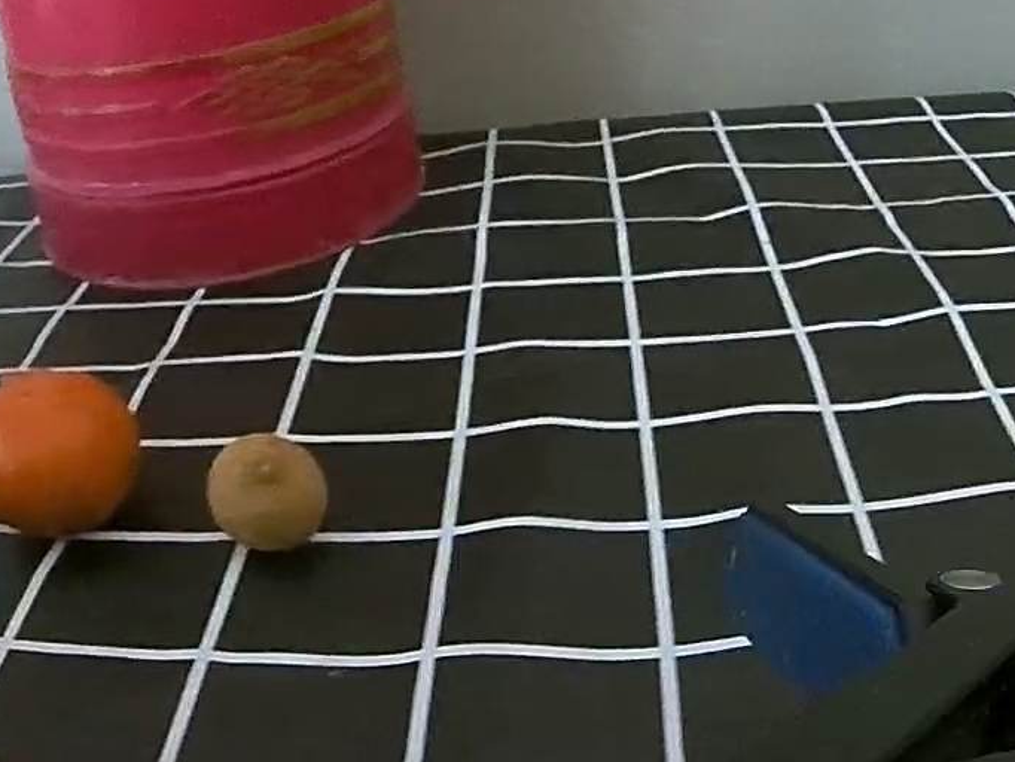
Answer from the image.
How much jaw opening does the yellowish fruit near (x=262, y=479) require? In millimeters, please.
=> My estimate is 26 mm.
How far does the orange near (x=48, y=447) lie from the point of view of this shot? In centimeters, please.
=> Roughly 24.6 cm.
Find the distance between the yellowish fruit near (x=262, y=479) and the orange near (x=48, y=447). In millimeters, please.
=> 51 mm
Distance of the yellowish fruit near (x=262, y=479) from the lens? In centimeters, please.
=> Looks like 23.9 cm.
